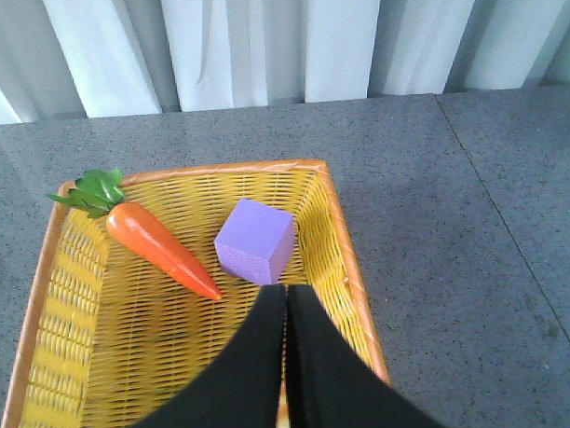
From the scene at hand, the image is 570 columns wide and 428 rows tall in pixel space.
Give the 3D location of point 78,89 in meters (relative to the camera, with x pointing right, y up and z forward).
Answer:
(-0.276, 0.166, 0.616)

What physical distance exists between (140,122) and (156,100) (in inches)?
1.51

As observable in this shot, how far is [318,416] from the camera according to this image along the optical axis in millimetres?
61

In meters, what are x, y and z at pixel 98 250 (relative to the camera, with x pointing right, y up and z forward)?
(-0.196, -0.038, 0.484)

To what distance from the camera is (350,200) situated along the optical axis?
56.7 cm

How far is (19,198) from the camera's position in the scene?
557 mm

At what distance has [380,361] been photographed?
1.225 ft

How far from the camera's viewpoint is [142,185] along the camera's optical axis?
489 millimetres

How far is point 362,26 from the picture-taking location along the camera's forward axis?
588 mm

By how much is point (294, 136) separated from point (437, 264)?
256 millimetres

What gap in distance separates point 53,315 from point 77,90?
1.118 ft

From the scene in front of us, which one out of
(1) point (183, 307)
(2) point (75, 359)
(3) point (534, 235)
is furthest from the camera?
(3) point (534, 235)

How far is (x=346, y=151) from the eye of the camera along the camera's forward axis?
61.8 centimetres

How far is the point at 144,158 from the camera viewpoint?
1.976 ft

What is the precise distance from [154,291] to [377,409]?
17.23 inches

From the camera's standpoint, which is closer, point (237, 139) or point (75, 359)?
point (75, 359)

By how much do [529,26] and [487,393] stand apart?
488 millimetres

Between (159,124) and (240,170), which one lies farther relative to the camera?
(159,124)

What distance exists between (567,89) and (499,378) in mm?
503

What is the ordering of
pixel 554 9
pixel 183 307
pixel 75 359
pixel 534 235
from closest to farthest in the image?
pixel 75 359
pixel 183 307
pixel 534 235
pixel 554 9

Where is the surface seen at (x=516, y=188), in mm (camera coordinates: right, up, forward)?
(293, 32, 584)

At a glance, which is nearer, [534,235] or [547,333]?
[547,333]

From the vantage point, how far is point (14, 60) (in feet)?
1.979
